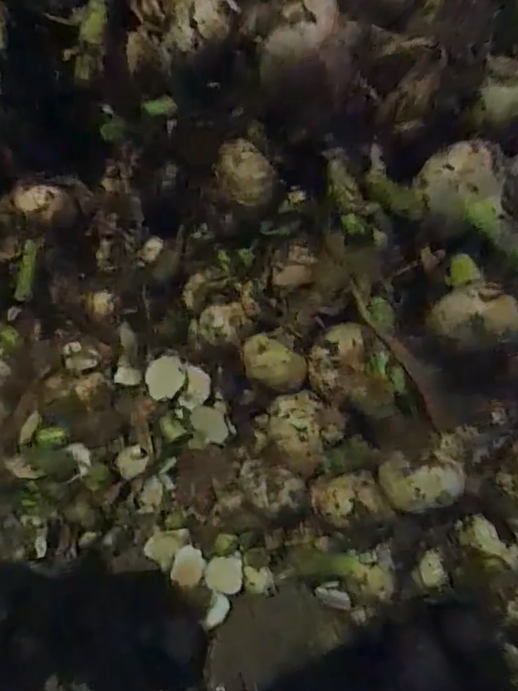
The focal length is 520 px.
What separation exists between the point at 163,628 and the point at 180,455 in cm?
13.5

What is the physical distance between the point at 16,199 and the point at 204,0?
0.736ft

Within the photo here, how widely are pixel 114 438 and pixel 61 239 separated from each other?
184 mm

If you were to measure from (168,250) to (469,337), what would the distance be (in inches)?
10.08

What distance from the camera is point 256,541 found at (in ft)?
1.382

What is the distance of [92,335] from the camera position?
0.488 m

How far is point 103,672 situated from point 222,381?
0.240 m

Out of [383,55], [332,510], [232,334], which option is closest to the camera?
[383,55]

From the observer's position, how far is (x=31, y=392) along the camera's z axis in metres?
0.472

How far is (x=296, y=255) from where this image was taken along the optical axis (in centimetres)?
36.0

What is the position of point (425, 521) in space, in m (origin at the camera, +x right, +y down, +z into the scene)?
(0.123, 0.130, 0.386)

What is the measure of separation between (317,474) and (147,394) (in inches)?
7.08

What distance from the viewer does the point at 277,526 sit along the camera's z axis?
40.0 cm

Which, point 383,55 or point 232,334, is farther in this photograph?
point 232,334

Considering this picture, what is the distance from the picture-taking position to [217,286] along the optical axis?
0.417 metres

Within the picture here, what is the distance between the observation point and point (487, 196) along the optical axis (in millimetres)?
295

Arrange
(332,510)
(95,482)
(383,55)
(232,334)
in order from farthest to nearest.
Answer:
(95,482)
(232,334)
(332,510)
(383,55)

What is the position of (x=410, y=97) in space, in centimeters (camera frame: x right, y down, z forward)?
(9.2, -15.0, 31.7)

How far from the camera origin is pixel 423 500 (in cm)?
31.9

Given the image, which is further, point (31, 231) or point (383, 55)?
point (31, 231)

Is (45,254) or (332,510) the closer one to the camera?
(332,510)

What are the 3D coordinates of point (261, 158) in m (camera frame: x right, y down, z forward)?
(0.002, -0.120, 0.336)

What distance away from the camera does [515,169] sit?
0.341 m
